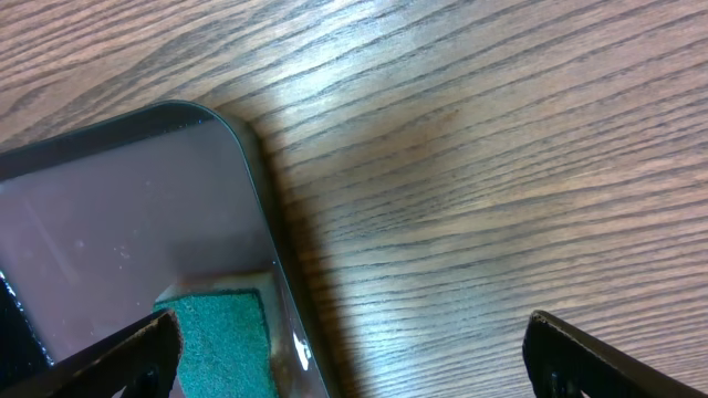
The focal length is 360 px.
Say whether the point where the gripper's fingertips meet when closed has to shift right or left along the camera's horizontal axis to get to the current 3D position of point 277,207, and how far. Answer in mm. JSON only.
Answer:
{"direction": "left", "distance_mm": 37}

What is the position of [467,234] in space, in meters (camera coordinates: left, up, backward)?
(-0.060, -0.019, -0.184)

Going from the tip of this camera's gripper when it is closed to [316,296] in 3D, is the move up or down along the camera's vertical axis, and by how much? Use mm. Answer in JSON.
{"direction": "down", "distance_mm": 20}

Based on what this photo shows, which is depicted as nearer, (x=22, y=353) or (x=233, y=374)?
(x=233, y=374)

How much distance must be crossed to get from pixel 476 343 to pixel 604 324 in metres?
0.069

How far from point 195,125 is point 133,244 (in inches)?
3.07

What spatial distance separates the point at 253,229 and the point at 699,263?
228 millimetres

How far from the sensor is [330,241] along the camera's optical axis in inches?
7.46

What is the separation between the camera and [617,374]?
0.063m

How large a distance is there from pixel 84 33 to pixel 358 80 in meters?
0.132

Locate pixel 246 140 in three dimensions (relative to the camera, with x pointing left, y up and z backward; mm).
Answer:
(44, 24, -150)

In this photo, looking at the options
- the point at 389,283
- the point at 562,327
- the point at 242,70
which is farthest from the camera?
the point at 389,283

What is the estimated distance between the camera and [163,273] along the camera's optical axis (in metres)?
0.199

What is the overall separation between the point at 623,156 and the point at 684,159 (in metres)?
0.028

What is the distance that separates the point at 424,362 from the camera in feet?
0.678

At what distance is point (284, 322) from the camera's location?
199 millimetres

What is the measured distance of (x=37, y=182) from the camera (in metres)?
0.188

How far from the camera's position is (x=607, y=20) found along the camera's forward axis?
0.153m

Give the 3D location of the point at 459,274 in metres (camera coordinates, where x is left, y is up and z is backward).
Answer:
(-0.058, -0.041, -0.190)

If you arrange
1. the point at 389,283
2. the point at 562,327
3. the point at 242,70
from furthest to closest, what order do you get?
the point at 389,283 → the point at 242,70 → the point at 562,327

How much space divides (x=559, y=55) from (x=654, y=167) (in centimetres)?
7.2

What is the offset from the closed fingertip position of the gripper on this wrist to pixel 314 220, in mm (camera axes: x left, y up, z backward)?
(18, 23, -92)

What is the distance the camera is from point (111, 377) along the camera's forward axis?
0.227ft

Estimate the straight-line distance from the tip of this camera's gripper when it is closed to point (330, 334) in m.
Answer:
0.120

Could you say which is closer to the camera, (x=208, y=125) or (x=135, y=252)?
(x=208, y=125)

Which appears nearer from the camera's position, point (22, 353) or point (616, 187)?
point (616, 187)

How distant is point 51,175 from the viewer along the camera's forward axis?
18.6 centimetres
